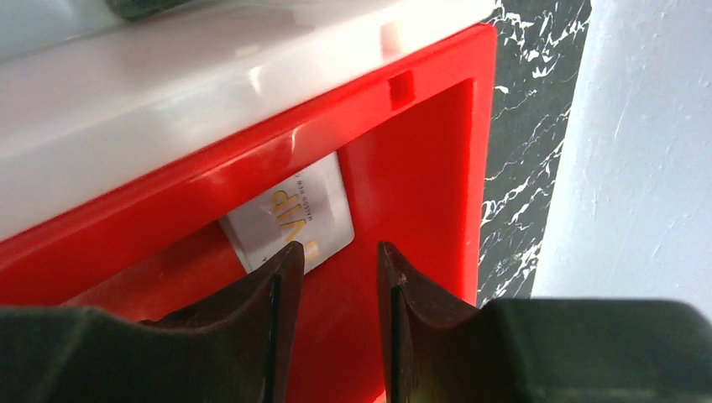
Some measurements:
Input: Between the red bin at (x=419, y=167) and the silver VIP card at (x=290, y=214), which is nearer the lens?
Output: red bin
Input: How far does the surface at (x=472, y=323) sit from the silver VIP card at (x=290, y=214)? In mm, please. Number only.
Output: 125
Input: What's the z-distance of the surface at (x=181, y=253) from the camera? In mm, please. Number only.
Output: 141
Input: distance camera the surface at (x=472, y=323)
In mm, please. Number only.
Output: 41
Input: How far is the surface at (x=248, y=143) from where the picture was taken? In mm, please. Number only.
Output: 61
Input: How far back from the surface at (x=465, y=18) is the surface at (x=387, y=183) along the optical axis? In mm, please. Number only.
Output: 61
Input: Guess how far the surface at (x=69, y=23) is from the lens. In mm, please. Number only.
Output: 97
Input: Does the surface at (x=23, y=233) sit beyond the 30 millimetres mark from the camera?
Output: Yes
